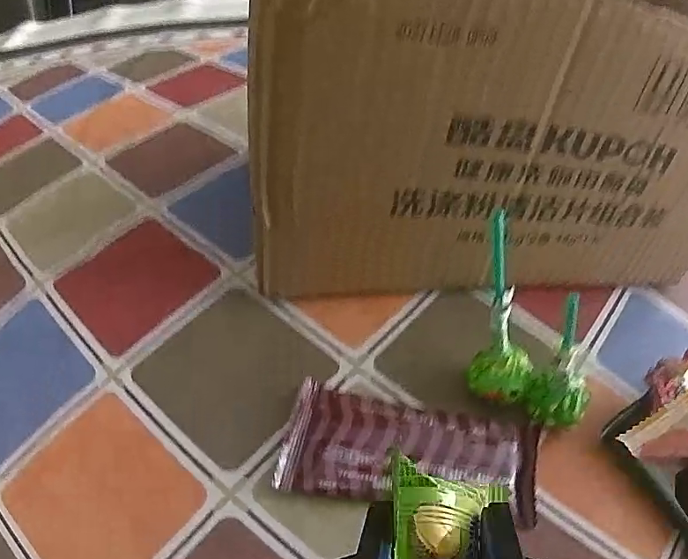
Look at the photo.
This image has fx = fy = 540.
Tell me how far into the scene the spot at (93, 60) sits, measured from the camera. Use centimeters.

About 44.8 centimeters.

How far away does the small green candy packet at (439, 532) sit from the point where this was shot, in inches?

About 4.0 inches.

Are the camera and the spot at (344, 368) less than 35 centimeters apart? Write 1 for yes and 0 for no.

1

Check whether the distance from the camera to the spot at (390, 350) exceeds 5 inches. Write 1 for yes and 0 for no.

1

